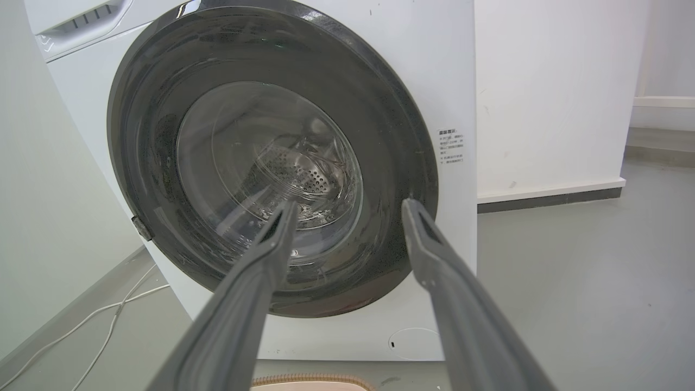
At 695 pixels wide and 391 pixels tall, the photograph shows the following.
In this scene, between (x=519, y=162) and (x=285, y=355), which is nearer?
(x=285, y=355)

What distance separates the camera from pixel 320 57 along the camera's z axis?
302 millimetres

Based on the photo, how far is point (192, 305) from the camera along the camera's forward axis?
1.951 ft

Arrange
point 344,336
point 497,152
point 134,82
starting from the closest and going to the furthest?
point 134,82, point 344,336, point 497,152

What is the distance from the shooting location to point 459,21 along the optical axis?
296 mm

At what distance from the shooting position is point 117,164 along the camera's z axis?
1.359 feet

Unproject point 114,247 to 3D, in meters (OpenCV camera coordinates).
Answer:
(-1.046, 0.250, 1.190)

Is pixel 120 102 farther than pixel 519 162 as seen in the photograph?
No

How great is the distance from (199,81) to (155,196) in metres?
0.216

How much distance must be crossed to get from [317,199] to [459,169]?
23.9cm

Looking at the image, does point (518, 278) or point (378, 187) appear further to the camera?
point (518, 278)

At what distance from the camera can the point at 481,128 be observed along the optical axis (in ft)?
2.922

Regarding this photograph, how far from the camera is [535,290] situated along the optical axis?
67.7cm

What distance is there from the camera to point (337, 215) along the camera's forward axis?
1.505ft

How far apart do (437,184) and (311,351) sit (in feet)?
1.660

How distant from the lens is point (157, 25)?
315mm

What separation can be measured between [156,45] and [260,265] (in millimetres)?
376

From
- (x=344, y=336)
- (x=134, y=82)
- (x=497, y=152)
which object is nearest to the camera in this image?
(x=134, y=82)

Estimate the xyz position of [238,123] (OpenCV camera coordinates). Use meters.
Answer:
(-0.166, -0.108, 0.417)

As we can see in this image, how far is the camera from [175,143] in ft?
1.352

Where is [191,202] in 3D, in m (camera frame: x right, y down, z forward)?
(-0.267, 0.017, 0.465)

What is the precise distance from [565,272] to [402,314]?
0.519 meters

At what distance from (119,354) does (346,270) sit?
0.876m
